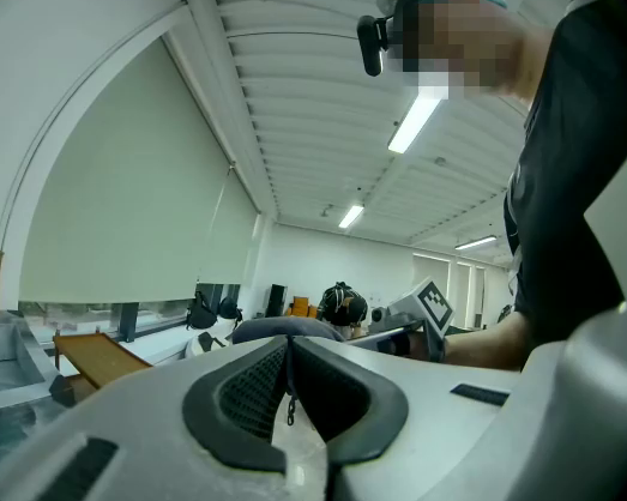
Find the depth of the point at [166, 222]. Roughly 122.7 centimeters.
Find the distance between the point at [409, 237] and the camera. Close to 496.0 centimeters.
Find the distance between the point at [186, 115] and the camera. Estimated at 114.0 centimeters.
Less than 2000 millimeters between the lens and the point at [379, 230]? No.
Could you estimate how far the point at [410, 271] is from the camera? It's 505.2 centimeters away.
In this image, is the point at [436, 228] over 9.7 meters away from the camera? No.
